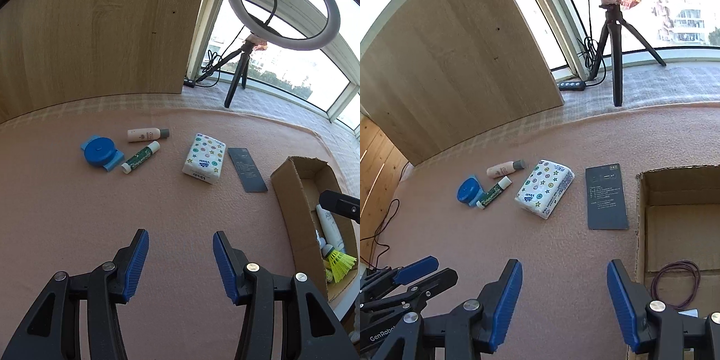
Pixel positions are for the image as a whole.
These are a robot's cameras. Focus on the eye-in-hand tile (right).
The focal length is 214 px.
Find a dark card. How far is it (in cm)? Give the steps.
Pixel: (606, 196)
Endpoints: (587, 201), (624, 196)
Size in pixels = sqrt((624 - 587)^2 + (201 - 196)^2) = 37 px
True size ≈ 4.9 cm
Distance from the camera = focal length * true size / size in pixels = 214 * 4.9 / 37 = 28.3 cm
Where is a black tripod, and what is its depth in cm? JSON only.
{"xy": [613, 45], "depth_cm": 28.2}
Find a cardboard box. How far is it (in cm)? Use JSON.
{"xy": [640, 239], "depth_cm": 17.7}
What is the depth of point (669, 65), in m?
0.36
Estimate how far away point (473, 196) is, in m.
0.36
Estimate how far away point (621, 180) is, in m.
0.28
